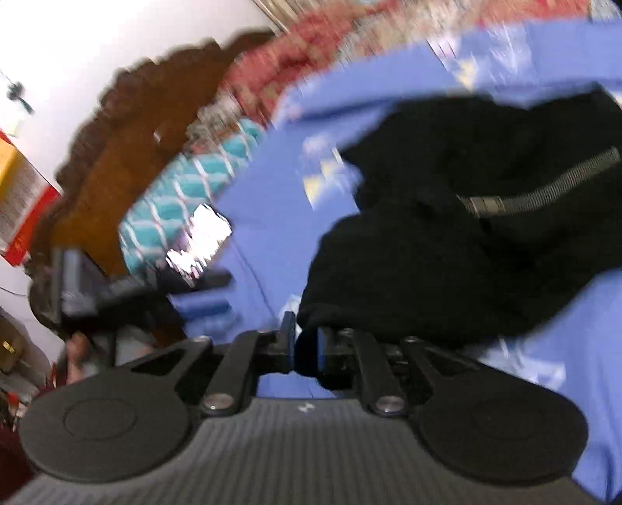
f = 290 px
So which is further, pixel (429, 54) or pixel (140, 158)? pixel (140, 158)
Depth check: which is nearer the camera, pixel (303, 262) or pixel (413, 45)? pixel (303, 262)
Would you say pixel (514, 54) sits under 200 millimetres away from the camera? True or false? false
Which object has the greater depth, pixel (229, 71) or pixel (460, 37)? pixel (229, 71)
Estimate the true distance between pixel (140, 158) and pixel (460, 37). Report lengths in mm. about 1120 millimetres
